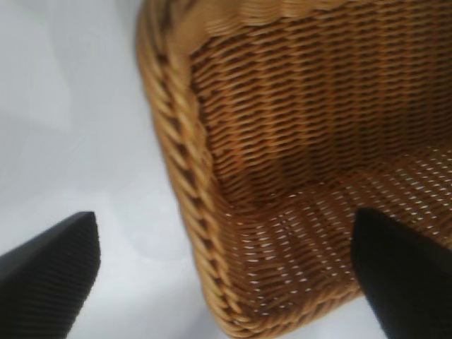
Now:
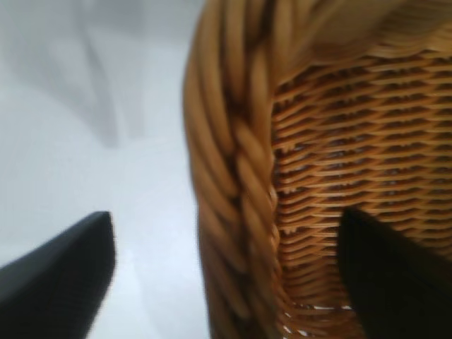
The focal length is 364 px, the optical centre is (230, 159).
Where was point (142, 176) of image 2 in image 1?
[107, 133]
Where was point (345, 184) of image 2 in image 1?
[249, 114]
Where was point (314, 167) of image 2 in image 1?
[226, 106]
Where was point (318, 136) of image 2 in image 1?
[225, 84]
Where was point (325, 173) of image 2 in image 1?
[235, 109]
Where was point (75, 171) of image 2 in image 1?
[56, 137]
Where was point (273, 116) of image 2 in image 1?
[192, 74]
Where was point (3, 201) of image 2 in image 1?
[4, 167]
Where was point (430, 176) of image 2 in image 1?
[303, 101]
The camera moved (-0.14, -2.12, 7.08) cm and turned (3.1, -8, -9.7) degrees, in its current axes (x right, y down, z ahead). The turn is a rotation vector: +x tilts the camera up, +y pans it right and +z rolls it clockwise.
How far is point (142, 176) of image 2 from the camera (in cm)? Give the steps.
In image 1: (107, 133)
Lens distortion: small
Without the rotation = (107, 133) rotated by (-3.1, 8, 9.7) degrees = (166, 138)
Shift in y = 138 - 176 = -38 px
Pixels from centre = 138 - 159 = -21 px
Depth = (focal length * move down - pixels from centre * move ahead) / shift = (364 * (-2.12) - (-21) * 7.08) / (-38) = (-771.68 - (-148.68)) / (-38) = -623 / (-38) = 16.4 cm
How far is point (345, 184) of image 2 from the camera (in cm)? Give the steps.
In image 1: (249, 114)
Lens distortion: small
Without the rotation = (249, 114) rotated by (-3.1, 8, 9.7) degrees = (306, 141)
Shift in y = 141 - 184 = -43 px
Pixels from centre = 141 - 159 = -18 px
Depth = (focal length * move down - pixels from centre * move ahead) / shift = (364 * (-2.12) - (-18) * 7.08) / (-43) = (-771.68 - (-127.44)) / (-43) = -644.24 / (-43) = 15.0 cm
